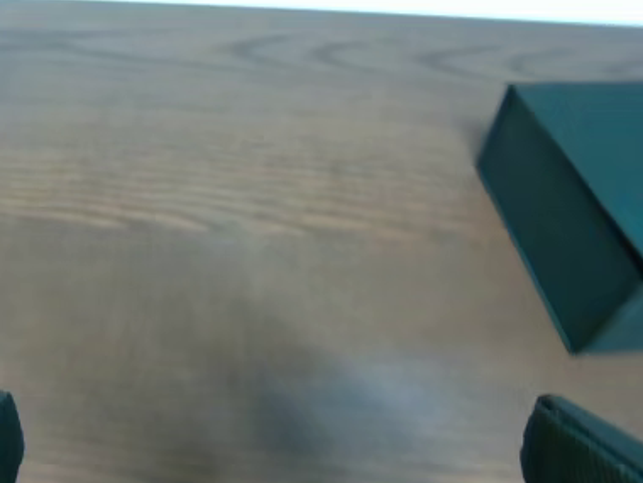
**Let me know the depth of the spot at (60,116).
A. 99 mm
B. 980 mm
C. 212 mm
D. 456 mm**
D.

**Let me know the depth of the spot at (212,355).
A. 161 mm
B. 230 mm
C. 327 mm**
C.

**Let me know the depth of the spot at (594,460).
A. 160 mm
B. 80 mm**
B.

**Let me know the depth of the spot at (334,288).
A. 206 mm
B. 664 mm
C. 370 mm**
C.

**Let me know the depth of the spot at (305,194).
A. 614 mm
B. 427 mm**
B.

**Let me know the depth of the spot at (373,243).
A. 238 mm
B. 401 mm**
B.

